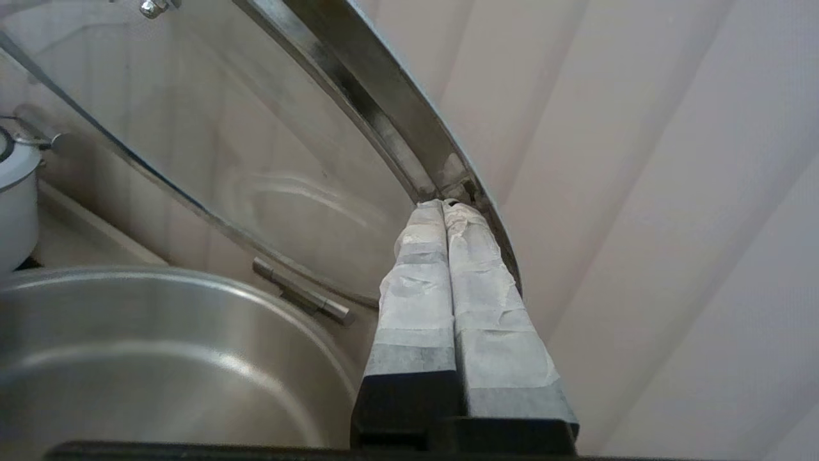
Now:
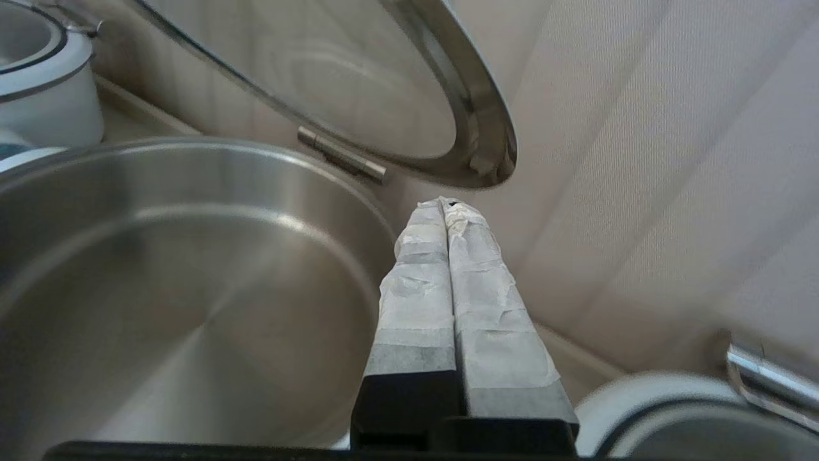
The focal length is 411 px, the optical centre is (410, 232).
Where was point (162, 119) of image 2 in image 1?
[107, 235]
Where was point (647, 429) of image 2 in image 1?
out of view
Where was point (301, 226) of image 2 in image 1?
[247, 370]
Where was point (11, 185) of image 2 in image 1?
out of view
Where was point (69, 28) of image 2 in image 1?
[18, 140]
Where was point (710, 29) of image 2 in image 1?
[687, 179]
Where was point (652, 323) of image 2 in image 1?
out of view
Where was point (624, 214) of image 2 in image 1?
[615, 365]
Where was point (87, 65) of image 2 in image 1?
[29, 178]
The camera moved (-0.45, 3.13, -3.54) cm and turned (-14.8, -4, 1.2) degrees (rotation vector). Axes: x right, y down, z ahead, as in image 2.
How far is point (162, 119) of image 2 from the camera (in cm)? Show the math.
Match in image 1: (107, 235)
Lens distortion: small
With the camera's turn undone = (107, 235) rotated by (14.8, 4, -1.2) degrees = (140, 135)
Parallax in x = 140 - 162 = -22 px
Pixels from centre = 140 - 410 = -270 px
Depth = (focal length × move right - pixels from centre × move ahead) / parallax = (411 × (-0.45) - (-270) × (-3.54)) / (-22) = (-184.95 - 955.8) / (-22) = -1140.75 / (-22) = 51.9 cm
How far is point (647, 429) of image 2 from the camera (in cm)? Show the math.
Match in image 1: out of view, so can't triangulate
Depth ≈ 25.1 cm
